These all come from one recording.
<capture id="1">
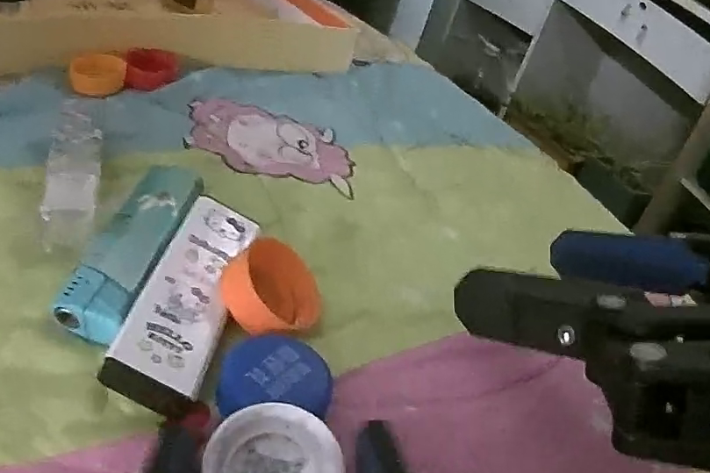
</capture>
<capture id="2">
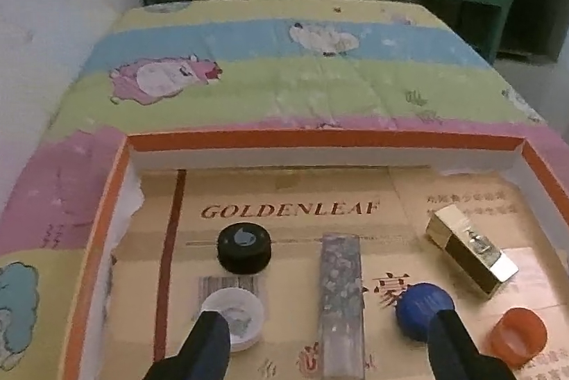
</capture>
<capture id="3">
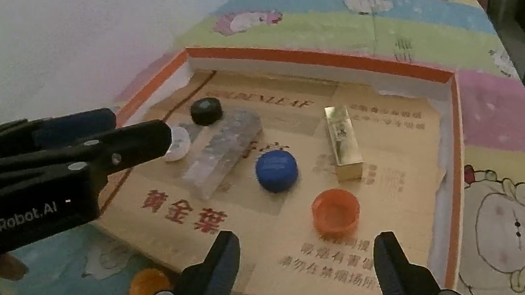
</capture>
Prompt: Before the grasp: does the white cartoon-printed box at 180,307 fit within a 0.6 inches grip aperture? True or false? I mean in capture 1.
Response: False

